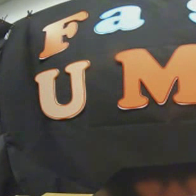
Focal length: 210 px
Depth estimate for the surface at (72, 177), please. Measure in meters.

around 0.910 m

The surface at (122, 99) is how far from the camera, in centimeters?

around 82.4 cm

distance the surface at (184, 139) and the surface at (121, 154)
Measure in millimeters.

around 264 mm

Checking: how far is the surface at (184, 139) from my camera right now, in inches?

around 27.9 in

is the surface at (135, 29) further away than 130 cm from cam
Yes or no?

no

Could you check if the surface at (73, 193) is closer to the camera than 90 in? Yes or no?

yes

